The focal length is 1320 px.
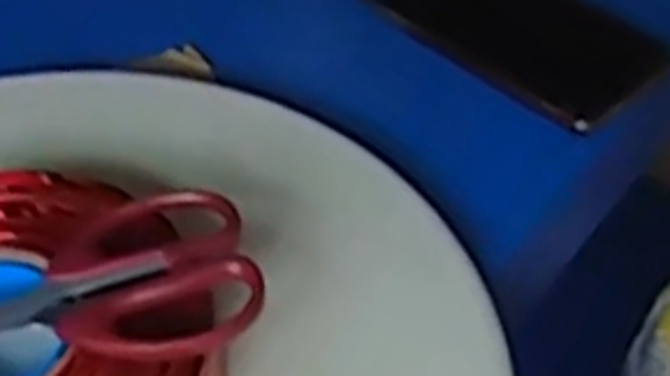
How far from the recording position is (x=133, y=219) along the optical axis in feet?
1.797

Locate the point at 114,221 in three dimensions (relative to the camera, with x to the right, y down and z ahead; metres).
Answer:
(-0.092, 0.014, 0.548)

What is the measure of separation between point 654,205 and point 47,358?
102.3 cm

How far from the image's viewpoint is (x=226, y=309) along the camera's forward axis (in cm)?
50.7

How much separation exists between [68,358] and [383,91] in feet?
1.641

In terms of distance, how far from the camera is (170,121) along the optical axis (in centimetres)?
65.4

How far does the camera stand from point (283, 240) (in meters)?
0.597

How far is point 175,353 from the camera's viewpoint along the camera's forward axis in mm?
491

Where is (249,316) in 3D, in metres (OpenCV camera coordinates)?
(-0.033, 0.049, 0.501)

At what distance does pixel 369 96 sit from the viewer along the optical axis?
976 mm

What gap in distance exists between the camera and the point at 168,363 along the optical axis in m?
0.490

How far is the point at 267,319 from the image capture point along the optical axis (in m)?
0.566

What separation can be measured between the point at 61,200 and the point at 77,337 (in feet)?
0.280

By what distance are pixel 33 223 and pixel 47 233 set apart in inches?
0.47

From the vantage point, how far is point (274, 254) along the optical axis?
1.949 ft

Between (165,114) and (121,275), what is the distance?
15.9cm

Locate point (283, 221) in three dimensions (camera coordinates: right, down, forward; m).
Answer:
(-0.023, 0.015, 0.603)
